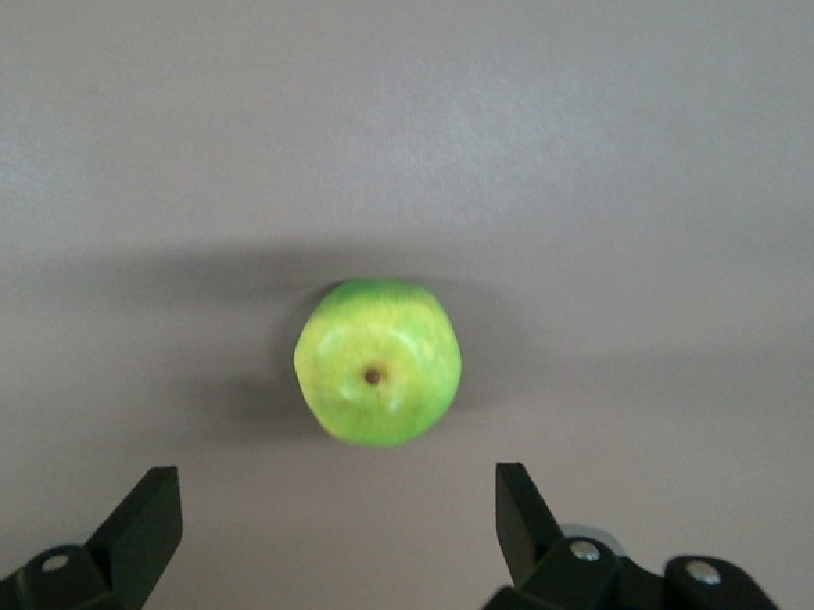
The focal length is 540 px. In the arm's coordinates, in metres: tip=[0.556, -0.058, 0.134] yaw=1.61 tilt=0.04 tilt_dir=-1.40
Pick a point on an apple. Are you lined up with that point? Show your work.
Apple: pixel (377, 361)
Going straight down, the gripper lands at: (353, 397)
Offset right in the image ≈ 0.011 m
Offset up in the image ≈ 0.017 m
Image right, in the arm's axes = (cos(yaw), sin(yaw)) = (cos(1.61), sin(1.61)) = (-0.039, 0.999)
Image up, in the arm's axes = (-sin(yaw), cos(yaw)) = (-0.999, -0.039)
Move = offset right · image right + offset up · image up = 0.011 · (-0.039, 0.999) + 0.017 · (-0.999, -0.039) = (-0.017, 0.010) m
Goal = tip + move = (0.556, -0.058) + (-0.017, 0.010) = (0.539, -0.048) m
Length of the move = √((-0.017)² + 0.010²) = 0.01972 m
Lined up (within 0.02 m)? 0.01972 < 0.02, so yes
